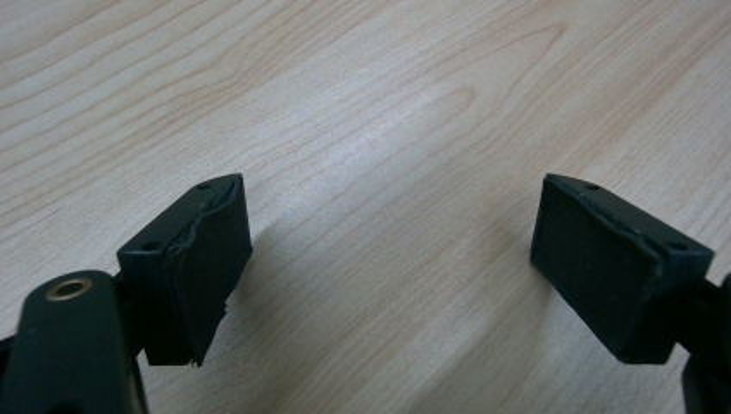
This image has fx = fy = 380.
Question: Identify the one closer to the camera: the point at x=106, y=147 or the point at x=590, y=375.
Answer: the point at x=590, y=375

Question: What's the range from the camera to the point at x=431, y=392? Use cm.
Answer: 9.2 cm

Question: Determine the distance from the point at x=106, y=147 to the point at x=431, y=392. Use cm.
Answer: 12.2 cm

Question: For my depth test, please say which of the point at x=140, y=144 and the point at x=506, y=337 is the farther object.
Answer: the point at x=140, y=144

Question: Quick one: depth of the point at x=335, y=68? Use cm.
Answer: 13.2 cm

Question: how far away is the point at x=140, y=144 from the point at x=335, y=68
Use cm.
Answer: 6.9 cm

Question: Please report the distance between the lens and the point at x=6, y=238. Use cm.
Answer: 10.7 cm

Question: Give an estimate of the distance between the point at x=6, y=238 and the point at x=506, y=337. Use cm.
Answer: 14.2 cm

